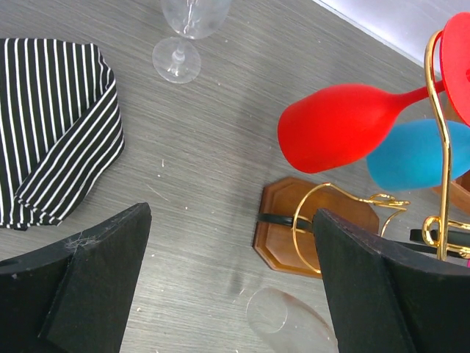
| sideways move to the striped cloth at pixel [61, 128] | left 20 centimeters |
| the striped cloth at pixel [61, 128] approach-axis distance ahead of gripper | 17 centimeters |
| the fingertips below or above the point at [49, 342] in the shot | above |
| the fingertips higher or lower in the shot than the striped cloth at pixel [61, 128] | lower |
